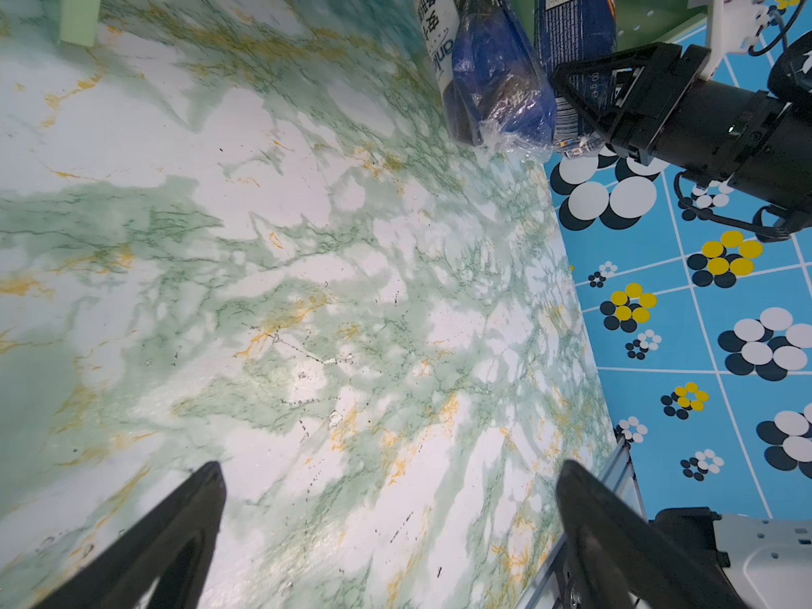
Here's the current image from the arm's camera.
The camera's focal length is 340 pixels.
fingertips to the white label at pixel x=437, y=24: 18.9 cm
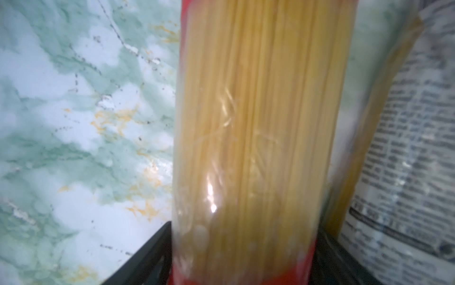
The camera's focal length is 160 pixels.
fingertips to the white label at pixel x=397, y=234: 7.4 cm
